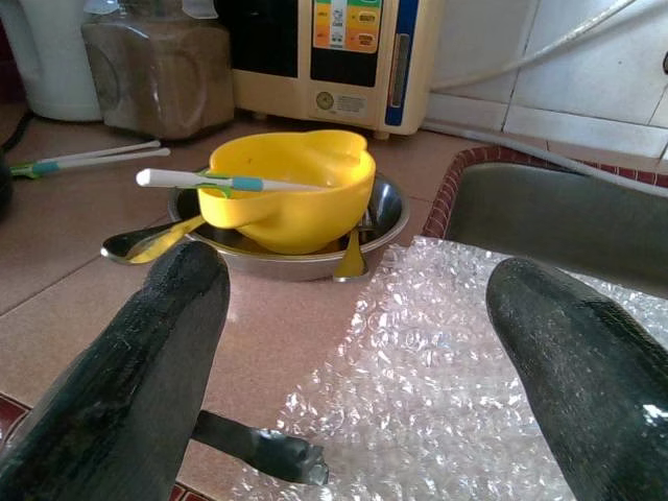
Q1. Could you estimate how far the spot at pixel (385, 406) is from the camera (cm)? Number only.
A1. 16.5

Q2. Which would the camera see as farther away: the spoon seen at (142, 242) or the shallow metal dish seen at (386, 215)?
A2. shallow metal dish

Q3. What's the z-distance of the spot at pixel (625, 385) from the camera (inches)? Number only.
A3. 2.3

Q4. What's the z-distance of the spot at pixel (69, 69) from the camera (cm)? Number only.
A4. 43.1

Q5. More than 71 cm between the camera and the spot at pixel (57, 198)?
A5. no

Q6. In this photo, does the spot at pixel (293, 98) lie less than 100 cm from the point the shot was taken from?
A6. yes

